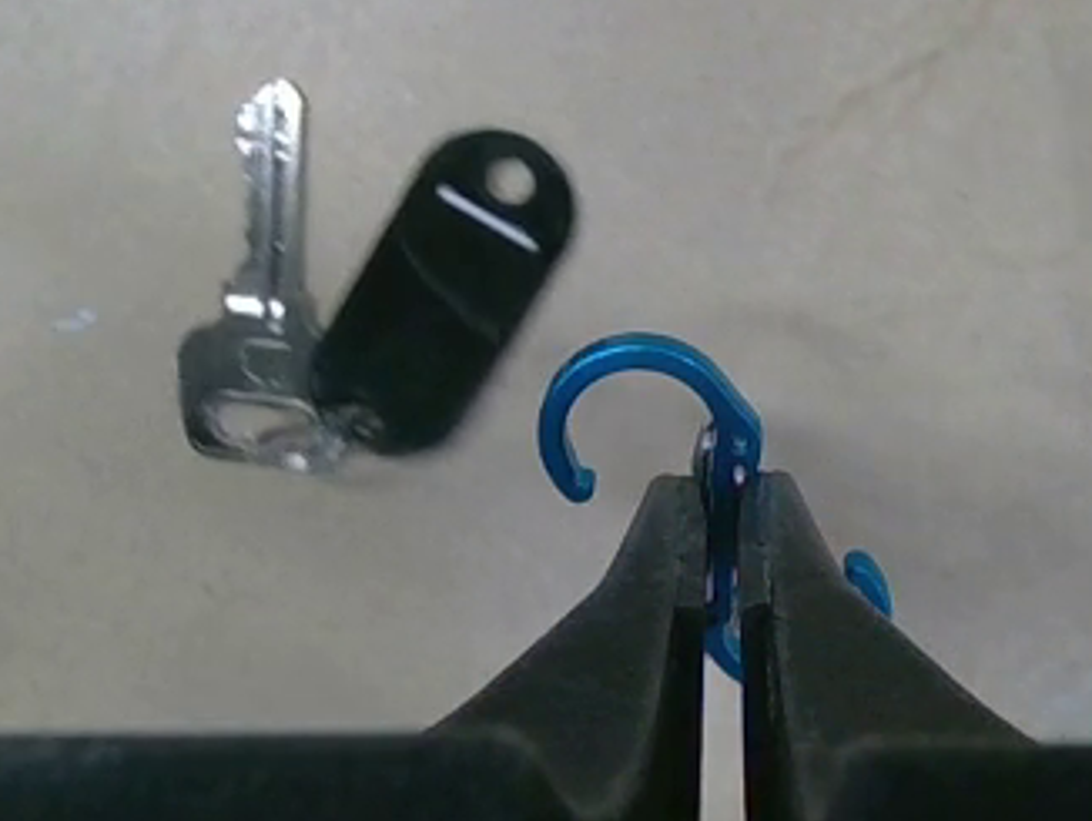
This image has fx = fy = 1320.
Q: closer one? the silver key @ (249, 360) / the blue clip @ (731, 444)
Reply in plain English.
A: Of the silver key @ (249, 360) and the blue clip @ (731, 444), nearest the camera position is the blue clip.
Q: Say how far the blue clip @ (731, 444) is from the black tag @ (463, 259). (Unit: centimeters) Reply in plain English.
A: The distance separating the blue clip @ (731, 444) and the black tag @ (463, 259) is roughly 5.4 centimeters.
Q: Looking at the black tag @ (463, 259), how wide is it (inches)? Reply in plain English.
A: The width across the black tag @ (463, 259) works out to 0.8 inches.
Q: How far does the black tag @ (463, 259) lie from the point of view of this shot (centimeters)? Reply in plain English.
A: The black tag @ (463, 259) sits 17.7 centimeters from the camera.
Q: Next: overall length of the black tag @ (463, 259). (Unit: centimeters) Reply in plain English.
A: The real-world length of the black tag @ (463, 259) comes to approximately 4.8 centimeters.
